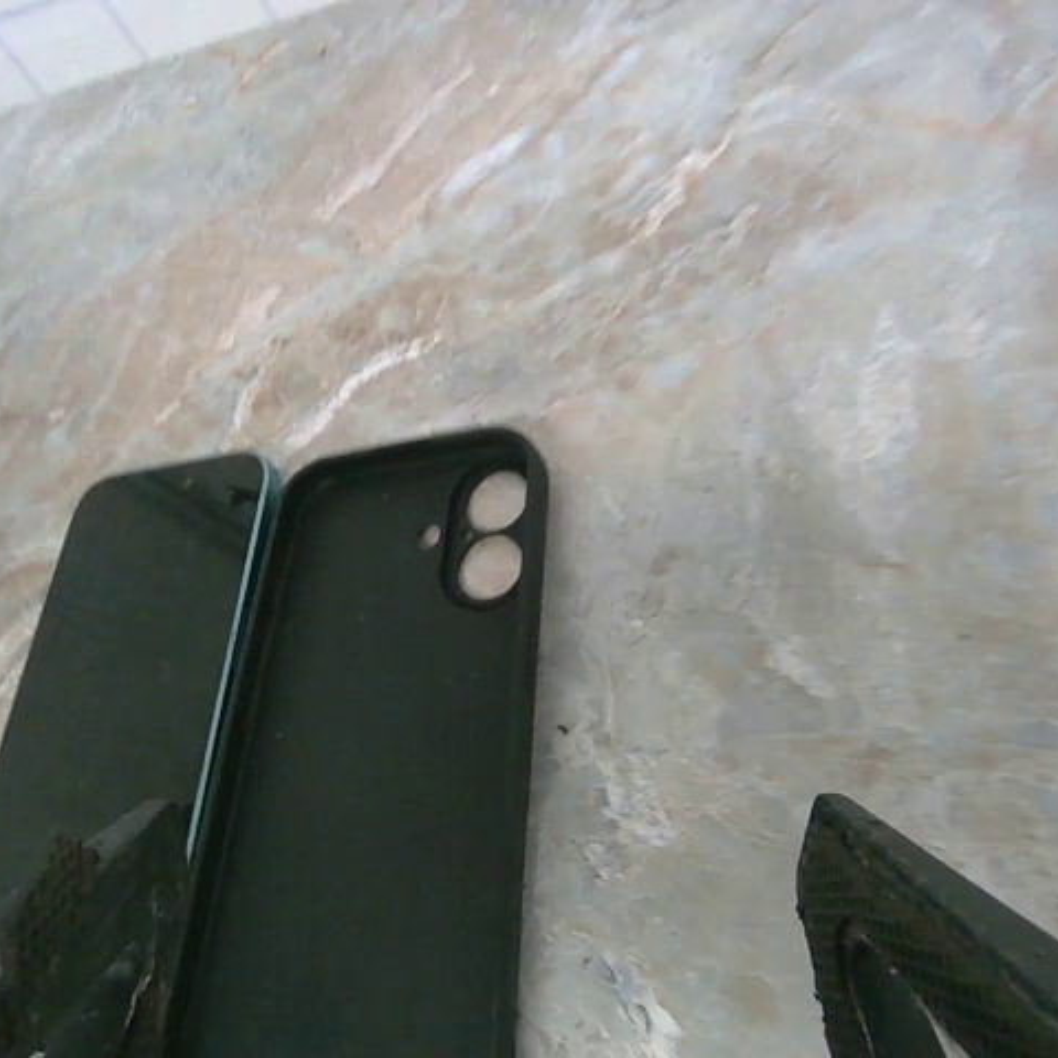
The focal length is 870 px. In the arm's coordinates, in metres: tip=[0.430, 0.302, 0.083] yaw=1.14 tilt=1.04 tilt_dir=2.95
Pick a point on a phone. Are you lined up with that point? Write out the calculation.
Phone: pixel (117, 662)
Spot straight below the gripper: (655, 919)
Gap right in the picture ≈ -0.129 m
Gap up in the picture ≈ 0.065 m
Picture right, in the arm's axes = (cos(yaw), sin(yaw)) = (cos(1.14), sin(1.14)) = (0.418, 0.909)
Picture up, in the arm's axes = (-sin(yaw), cos(yaw)) = (-0.909, 0.418)
Move = gap right * picture right + gap up * picture up = -0.129 * (0.418, 0.909) + 0.065 * (-0.909, 0.418) = (-0.113, -0.090) m
Goal = tip + move = (0.430, 0.302) + (-0.113, -0.090) = (0.317, 0.212) m
Length of the move = sqrt((-0.113)^2 + (-0.090)^2) = 0.144 m
Lined up (within 0.02 m)? 0.144 >= 0.02, so no
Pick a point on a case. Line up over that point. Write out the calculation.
Case: pixel (382, 752)
Spot straight below the gripper: (655, 919)
Gap right in the picture ≈ -0.055 m
Gap up in the picture ≈ 0.035 m
Picture right, in the arm's axes = (cos(yaw), sin(yaw)) = (cos(1.14), sin(1.14)) = (0.418, 0.909)
Picture up, in the arm's axes = (-sin(yaw), cos(yaw)) = (-0.909, 0.418)
Move = gap right * picture right + gap up * picture up = -0.055 * (0.418, 0.909) + 0.035 * (-0.909, 0.418) = (-0.055, -0.035) m
Goal = tip + move = (0.430, 0.302) + (-0.055, -0.035) = (0.375, 0.267) m
Length of the move = sqrt((-0.055)^2 + (-0.035)^2) = 0.065 m
Lined up to begin with (within 0.02 m)? 0.065 >= 0.02, so no
